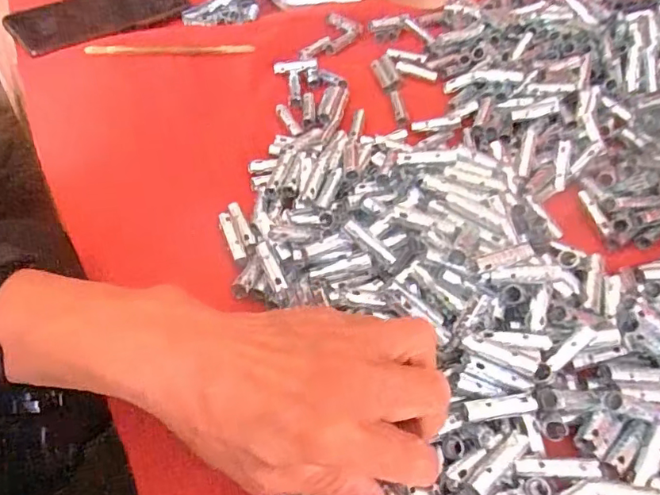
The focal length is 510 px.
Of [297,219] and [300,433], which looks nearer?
[300,433]

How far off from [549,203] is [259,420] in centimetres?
30.7

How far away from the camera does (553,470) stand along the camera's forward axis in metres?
0.266

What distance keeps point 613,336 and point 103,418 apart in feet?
1.294

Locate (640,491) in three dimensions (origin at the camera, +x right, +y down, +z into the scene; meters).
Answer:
(0.152, 0.122, 0.270)

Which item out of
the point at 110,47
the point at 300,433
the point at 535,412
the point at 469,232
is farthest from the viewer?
the point at 110,47

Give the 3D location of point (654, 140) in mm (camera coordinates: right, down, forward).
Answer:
(263, -87, 460)

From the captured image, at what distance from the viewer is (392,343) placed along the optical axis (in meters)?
0.240

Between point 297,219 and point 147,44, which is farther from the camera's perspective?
point 147,44

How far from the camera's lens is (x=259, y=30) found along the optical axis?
0.486 metres

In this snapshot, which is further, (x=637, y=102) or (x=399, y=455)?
(x=637, y=102)

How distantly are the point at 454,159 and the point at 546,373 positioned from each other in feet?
0.498

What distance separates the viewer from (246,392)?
206 millimetres

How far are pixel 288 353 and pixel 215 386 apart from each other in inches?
1.35

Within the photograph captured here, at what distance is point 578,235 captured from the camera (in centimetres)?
39.6

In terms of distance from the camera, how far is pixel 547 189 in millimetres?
417

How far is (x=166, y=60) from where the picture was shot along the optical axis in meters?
0.443

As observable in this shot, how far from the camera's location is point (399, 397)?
0.224m

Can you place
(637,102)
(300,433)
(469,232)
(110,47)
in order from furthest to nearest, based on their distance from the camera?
(637,102)
(110,47)
(469,232)
(300,433)

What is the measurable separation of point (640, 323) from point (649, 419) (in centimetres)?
5.3

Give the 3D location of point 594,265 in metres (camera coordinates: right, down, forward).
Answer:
(0.162, 0.012, 0.340)

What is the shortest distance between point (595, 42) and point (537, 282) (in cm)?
31.3

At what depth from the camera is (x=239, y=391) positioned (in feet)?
0.675
